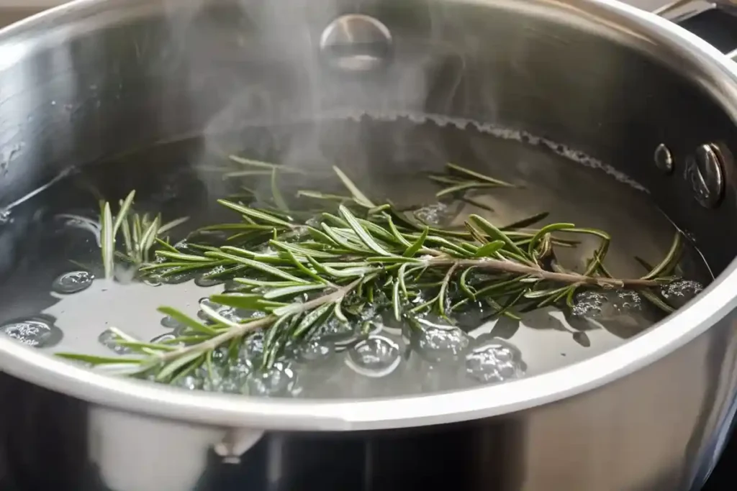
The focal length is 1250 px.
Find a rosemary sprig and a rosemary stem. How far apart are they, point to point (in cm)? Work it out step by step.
Rosemary sprig: at (347, 269), depth ≈ 29.7 cm
Rosemary stem: at (541, 273), depth ≈ 31.2 cm
Offset in the image plane ≈ 4.8 cm
Depth offset = 31.2 - 29.7 = 1.5 cm
Distance = √(offset in the image plane² + depth offset²) = √(4.8² + 1.5²) = 5.0 cm
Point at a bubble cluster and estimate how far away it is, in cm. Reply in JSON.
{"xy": [494, 361], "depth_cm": 29.7}
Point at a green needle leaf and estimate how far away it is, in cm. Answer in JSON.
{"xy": [186, 320], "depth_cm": 26.9}
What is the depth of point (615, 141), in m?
0.37
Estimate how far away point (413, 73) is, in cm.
40.2
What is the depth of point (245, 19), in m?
0.39
